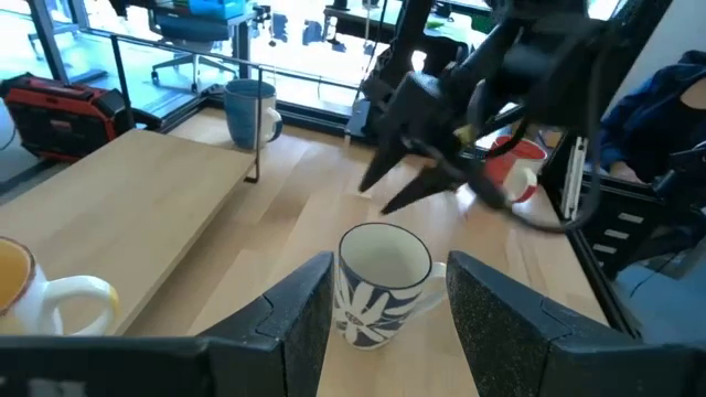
Question: Figure out the distance from the fingertips to the glossy blue floral mug seen at column 386, row 269. Roughly is fine. Spell it out.
Answer: twenty-two centimetres

